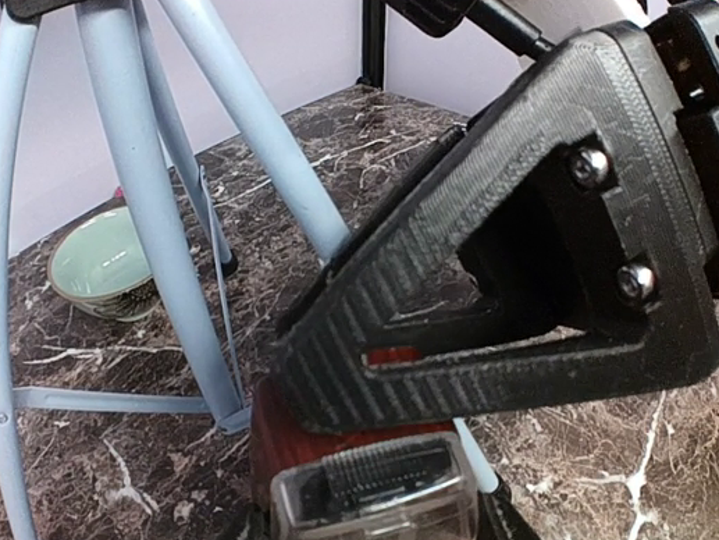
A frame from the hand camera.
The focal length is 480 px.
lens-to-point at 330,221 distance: 0.160 meters.
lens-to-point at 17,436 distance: 0.155 meters.
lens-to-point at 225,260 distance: 0.422 meters.
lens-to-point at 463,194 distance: 0.073 meters.
